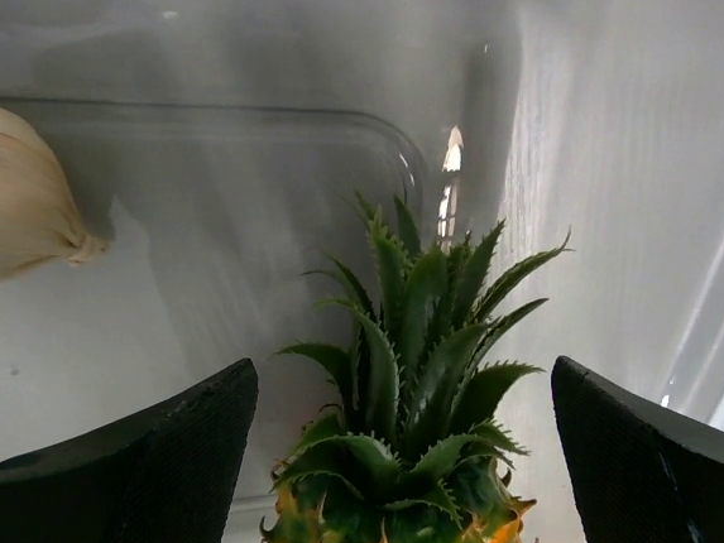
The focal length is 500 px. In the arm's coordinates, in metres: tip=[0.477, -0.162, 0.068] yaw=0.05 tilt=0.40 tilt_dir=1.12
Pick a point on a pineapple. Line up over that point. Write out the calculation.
Pineapple: pixel (417, 379)
Where the gripper would land: (398, 358)
Gap right in the picture ≈ 0.003 m
Gap up in the picture ≈ 0.000 m
Picture right, in the arm's axes = (cos(yaw), sin(yaw)) = (cos(0.05), sin(0.05)) = (0.999, 0.050)
Picture up, in the arm's axes = (-sin(yaw), cos(yaw)) = (-0.050, 0.999)
Move = gap right * picture right + gap up * picture up = 0.003 * (0.999, 0.050) + 0.000 * (-0.050, 0.999) = (0.003, 0.000) m
Target = tip + move = (0.477, -0.162) + (0.003, 0.000) = (0.480, -0.162) m
Distance to move = sqrt(0.003^2 + 0.000^2) = 0.003 m
Already lined up (within 0.02 m)? 0.003 < 0.02, so yes
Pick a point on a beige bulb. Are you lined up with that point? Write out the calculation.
Beige bulb: pixel (32, 190)
Where the gripper would land: (398, 358)
Gap right in the picture ≈ -0.096 m
Gap up in the picture ≈ 0.049 m
Picture right, in the arm's axes = (cos(yaw), sin(yaw)) = (cos(0.05), sin(0.05)) = (0.999, 0.050)
Picture up, in the arm's axes = (-sin(yaw), cos(yaw)) = (-0.050, 0.999)
Move = gap right * picture right + gap up * picture up = -0.096 * (0.999, 0.050) + 0.049 * (-0.050, 0.999) = (-0.098, 0.044) m
Target = tip + move = (0.477, -0.162) + (-0.098, 0.044) = (0.379, -0.118) m
Distance to move = sqrt((-0.098)^2 + 0.044^2) = 0.107 m
Lined up (within 0.02 m)? 0.107 >= 0.02, so no
